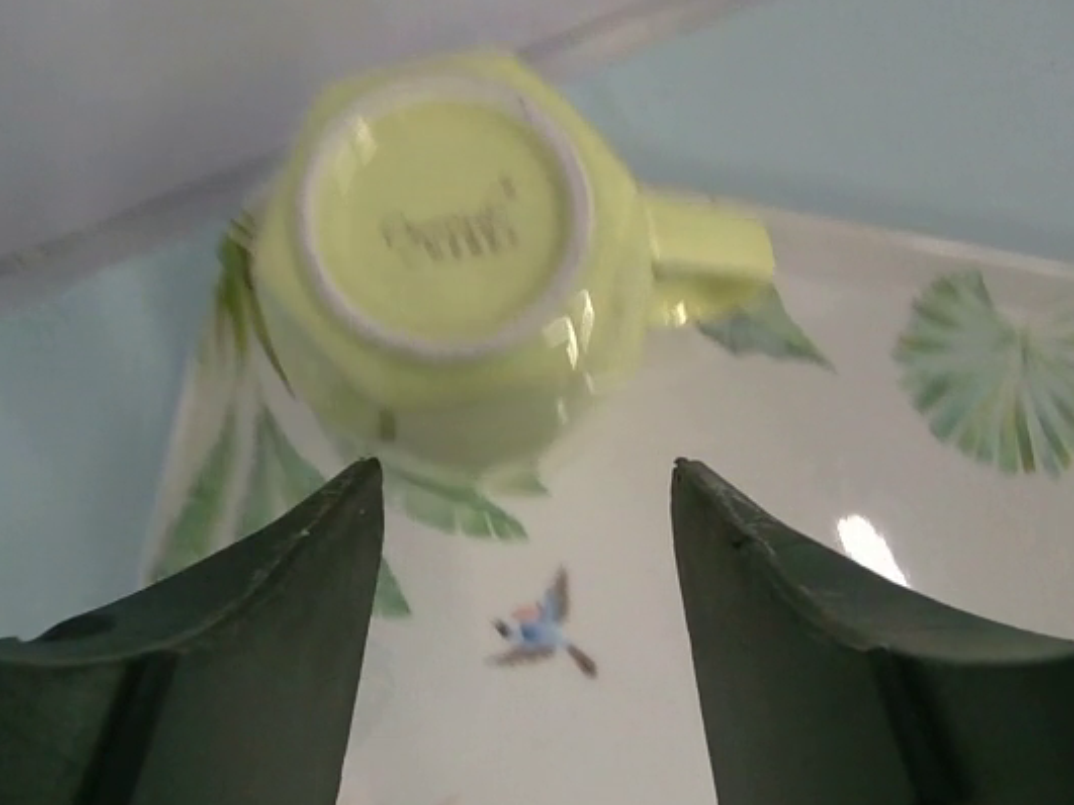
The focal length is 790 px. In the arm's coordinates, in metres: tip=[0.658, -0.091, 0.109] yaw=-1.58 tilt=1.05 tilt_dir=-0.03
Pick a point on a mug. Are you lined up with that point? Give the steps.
Mug: pixel (464, 267)
Where the gripper would land if lowered vertically: (520, 495)
Offset right in the picture ≈ -0.010 m
Offset up in the picture ≈ 0.032 m
Picture right, in the arm's axes = (cos(yaw), sin(yaw)) = (cos(-1.58), sin(-1.58)) = (-0.009, -1.000)
Picture up, in the arm's axes = (-sin(yaw), cos(yaw)) = (1.000, -0.009)
Move = offset right × picture right + offset up × picture up = -0.010 × (-0.009, -1.000) + 0.032 × (1.000, -0.009) = (0.032, 0.010) m
New position = tip + move = (0.658, -0.091) + (0.032, 0.010) = (0.690, -0.081) m
Distance to move = √(0.032² + 0.010²) = 0.034 m
Lined up (within 0.02 m)? 0.034 ≥ 0.02, so no
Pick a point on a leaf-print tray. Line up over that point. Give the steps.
Leaf-print tray: pixel (945, 409)
Where the gripper would land if lowered vertically: (520, 495)
Offset right in the picture ≈ 0.130 m
Offset up in the picture ≈ 0.026 m
Picture right, in the arm's axes = (cos(yaw), sin(yaw)) = (cos(-1.58), sin(-1.58)) = (-0.009, -1.000)
Picture up, in the arm's axes = (-sin(yaw), cos(yaw)) = (1.000, -0.009)
Move = offset right × picture right + offset up × picture up = 0.130 × (-0.009, -1.000) + 0.026 × (1.000, -0.009) = (0.025, -0.130) m
New position = tip + move = (0.658, -0.091) + (0.025, -0.130) = (0.683, -0.221) m
Distance to move = √(0.025² + (-0.130)²) = 0.132 m
Lined up before the move (within 0.02 m)? 0.132 ≥ 0.02, so no
